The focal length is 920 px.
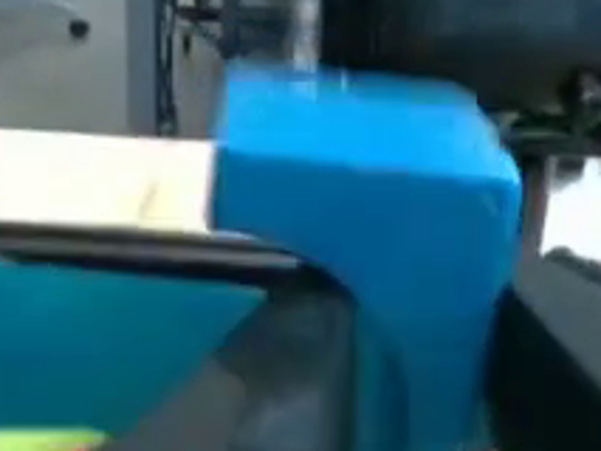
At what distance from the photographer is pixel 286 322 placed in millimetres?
82

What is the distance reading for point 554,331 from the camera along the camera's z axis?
7.9cm

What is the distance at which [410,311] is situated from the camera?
0.092 metres

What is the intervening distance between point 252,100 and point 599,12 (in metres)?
0.130

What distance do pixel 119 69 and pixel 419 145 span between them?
9.099 ft

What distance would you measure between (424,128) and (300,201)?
0.056 feet

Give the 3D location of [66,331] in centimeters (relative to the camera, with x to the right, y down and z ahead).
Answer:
(-5.5, 2.4, 21.8)

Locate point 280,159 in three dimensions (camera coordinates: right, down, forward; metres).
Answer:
(-0.002, -0.007, 0.088)

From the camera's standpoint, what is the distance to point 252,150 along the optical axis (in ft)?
0.289

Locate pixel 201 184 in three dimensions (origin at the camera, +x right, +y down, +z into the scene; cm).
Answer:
(-4.3, -1.9, 40.0)

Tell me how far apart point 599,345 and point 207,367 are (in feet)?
0.105

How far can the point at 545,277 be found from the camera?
9.1cm

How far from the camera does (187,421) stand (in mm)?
66

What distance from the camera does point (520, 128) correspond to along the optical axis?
0.219m

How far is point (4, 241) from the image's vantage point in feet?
1.046

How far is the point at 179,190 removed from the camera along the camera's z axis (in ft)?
1.292
